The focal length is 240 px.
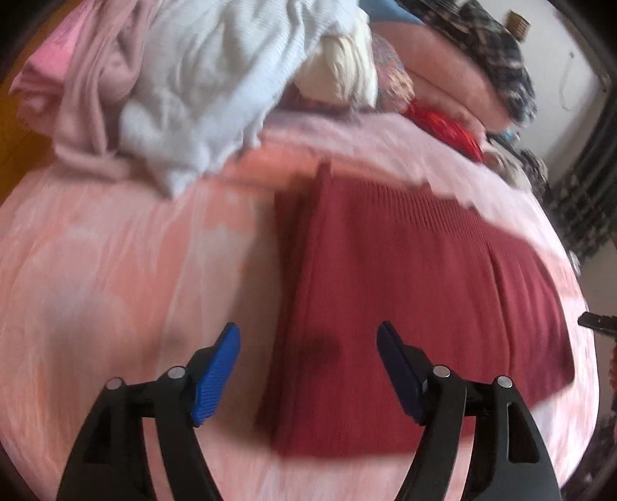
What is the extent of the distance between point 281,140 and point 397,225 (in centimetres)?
21.3

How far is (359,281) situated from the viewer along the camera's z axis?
0.175 meters

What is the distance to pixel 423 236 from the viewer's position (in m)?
0.225

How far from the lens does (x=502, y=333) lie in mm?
179

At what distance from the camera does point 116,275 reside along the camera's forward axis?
0.161 metres

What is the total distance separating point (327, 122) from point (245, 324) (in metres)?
0.377

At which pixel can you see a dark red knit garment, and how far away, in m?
(405,292), 0.180 m

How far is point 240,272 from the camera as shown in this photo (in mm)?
193

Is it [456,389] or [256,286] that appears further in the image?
[256,286]

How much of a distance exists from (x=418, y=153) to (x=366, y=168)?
19.0 centimetres

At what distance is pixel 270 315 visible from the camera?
0.583 feet

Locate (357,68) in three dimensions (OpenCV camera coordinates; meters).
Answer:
(0.068, -0.266, 0.238)

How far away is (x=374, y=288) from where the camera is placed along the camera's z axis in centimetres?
17.5

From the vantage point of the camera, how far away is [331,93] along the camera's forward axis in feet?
0.889

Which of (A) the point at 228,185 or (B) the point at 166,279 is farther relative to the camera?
(A) the point at 228,185

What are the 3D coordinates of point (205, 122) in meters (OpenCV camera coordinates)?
(-0.099, -0.134, 0.184)

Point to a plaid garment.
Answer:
[497, 65]

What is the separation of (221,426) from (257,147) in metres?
0.320
